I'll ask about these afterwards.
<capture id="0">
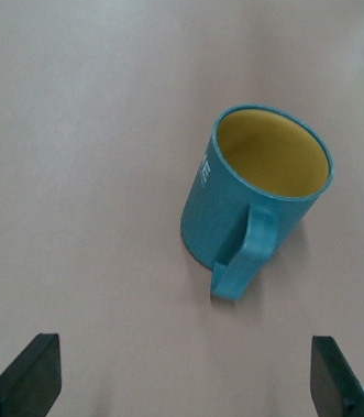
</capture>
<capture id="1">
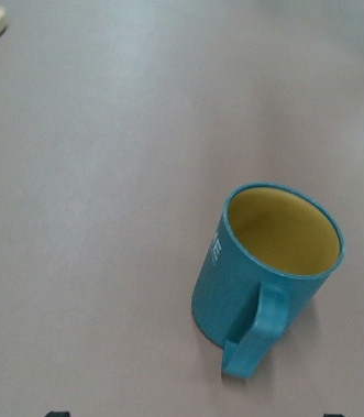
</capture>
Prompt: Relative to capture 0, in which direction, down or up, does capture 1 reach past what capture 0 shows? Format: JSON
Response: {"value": "up"}

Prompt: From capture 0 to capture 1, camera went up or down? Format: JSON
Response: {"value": "up"}

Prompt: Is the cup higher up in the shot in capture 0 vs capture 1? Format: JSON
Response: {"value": "yes"}

